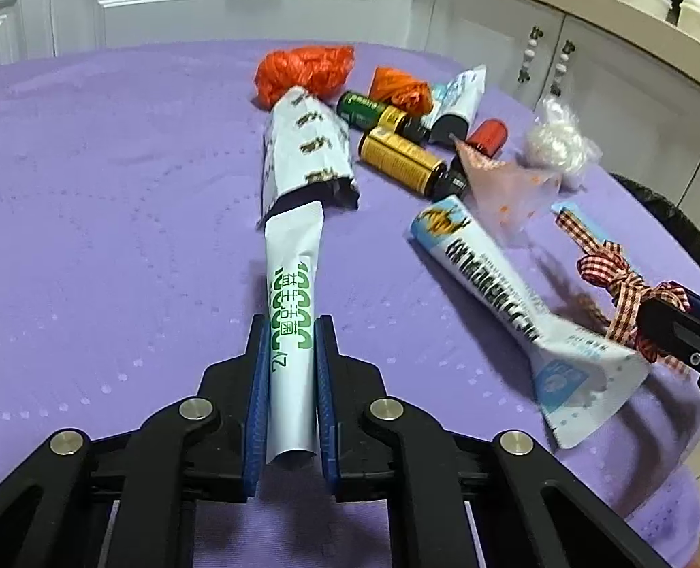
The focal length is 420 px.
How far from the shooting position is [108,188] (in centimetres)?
19.9

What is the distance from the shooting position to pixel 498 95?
42.3 cm

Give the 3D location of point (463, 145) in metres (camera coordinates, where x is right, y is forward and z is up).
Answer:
(0.072, 0.244, 0.083)

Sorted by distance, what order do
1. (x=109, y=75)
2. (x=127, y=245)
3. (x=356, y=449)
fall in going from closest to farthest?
(x=356, y=449) → (x=127, y=245) → (x=109, y=75)

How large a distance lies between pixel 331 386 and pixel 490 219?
177 millimetres

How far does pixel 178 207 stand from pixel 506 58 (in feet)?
2.557

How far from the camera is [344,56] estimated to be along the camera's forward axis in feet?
1.025

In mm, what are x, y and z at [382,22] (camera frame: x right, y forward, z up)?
(93, 847, 606)

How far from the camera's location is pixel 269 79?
10.95 inches

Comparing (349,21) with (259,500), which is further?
(349,21)

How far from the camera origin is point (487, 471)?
0.071 metres

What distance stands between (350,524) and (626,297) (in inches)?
5.49

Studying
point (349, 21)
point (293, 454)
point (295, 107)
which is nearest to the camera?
point (293, 454)

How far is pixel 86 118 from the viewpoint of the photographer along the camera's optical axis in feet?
0.813

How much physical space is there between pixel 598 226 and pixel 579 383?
166 millimetres

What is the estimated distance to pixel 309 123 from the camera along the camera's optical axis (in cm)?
22.7

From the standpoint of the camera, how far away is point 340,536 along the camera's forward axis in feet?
0.369

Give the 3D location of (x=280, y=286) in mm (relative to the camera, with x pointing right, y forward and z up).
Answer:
(-21, 126, -1)

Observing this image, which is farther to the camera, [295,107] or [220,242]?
[295,107]

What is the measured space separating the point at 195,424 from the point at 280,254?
0.251 ft

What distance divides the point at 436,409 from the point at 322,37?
2.850ft

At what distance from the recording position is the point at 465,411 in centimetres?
15.2

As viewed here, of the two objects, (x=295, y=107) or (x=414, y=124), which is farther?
(x=414, y=124)
